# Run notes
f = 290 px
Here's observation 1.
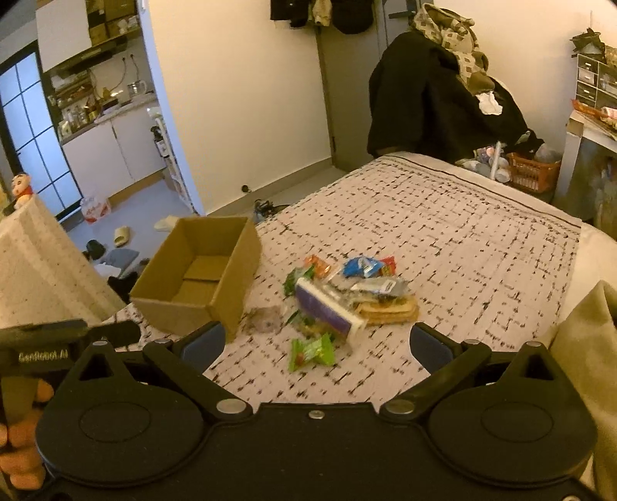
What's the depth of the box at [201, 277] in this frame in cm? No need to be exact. 50 centimetres
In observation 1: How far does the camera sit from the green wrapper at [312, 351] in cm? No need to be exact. 33 centimetres
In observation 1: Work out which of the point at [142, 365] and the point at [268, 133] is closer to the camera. the point at [142, 365]
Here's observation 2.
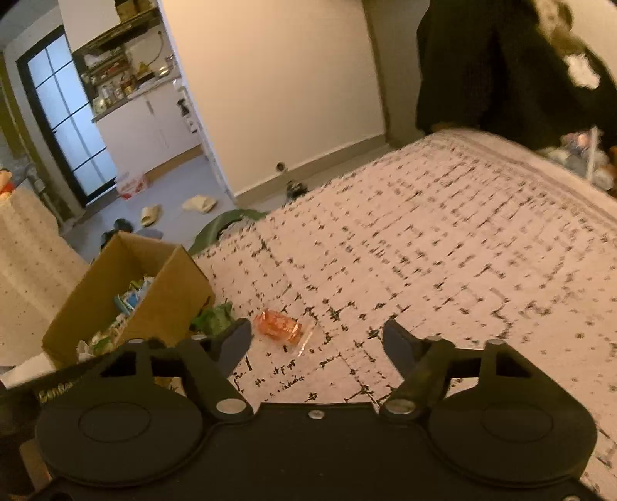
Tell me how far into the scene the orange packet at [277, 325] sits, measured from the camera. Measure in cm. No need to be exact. 26 centimetres
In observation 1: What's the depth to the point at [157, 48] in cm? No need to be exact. 89 centimetres
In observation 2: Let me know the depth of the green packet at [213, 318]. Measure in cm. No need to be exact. 28 centimetres
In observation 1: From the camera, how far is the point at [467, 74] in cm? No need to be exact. 61 centimetres
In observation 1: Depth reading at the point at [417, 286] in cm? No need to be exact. 42 centimetres
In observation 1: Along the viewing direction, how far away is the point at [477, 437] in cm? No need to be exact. 4 centimetres
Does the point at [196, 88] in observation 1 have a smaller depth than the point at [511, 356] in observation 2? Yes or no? no
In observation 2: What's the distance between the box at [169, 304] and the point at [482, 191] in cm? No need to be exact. 41 centimetres
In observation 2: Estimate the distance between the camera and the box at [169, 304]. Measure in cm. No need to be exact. 26 centimetres
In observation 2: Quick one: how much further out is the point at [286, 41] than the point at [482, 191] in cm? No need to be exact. 67 centimetres
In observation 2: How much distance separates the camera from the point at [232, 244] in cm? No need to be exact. 39 centimetres
